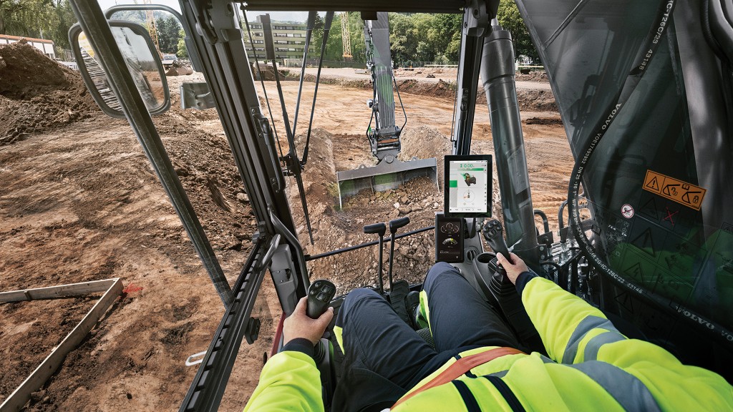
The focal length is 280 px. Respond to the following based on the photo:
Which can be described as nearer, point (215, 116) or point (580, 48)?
point (580, 48)

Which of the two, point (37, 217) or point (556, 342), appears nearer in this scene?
point (556, 342)

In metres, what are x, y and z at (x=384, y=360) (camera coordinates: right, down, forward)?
(0.06, 0.54, 0.98)

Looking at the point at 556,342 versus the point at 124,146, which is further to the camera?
the point at 124,146

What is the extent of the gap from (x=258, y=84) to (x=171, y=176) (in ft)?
2.78

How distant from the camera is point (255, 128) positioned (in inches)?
58.4

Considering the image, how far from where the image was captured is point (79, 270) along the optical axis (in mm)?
4297

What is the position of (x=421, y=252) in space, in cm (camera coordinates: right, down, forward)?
(71, 60, 363)

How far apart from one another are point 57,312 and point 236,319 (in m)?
4.04

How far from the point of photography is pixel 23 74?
3.80 metres

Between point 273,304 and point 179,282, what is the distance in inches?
101

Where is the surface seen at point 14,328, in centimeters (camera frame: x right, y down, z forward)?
(-390, 136, 315)

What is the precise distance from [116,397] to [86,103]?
4.56 meters

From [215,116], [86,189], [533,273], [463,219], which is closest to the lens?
[533,273]

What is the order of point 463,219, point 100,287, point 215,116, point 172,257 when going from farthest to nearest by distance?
point 215,116 > point 172,257 > point 100,287 > point 463,219

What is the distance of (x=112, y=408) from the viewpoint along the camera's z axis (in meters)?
2.69

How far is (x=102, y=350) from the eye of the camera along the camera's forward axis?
3133mm

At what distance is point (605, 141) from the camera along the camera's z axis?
1.03 m

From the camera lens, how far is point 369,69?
2.54 metres

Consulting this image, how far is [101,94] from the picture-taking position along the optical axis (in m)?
0.72

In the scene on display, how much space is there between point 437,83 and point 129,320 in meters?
9.83

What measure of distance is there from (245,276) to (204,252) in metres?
0.27

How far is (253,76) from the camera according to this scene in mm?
1562
